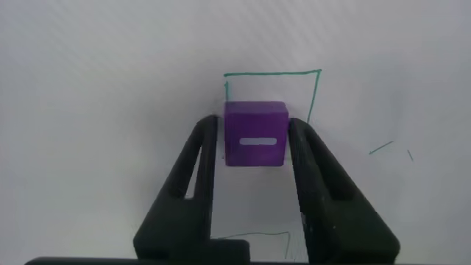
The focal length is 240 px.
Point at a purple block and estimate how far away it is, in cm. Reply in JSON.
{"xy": [255, 118], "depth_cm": 11.0}
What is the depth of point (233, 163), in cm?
12.1
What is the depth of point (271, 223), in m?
0.162
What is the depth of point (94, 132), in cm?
13.0
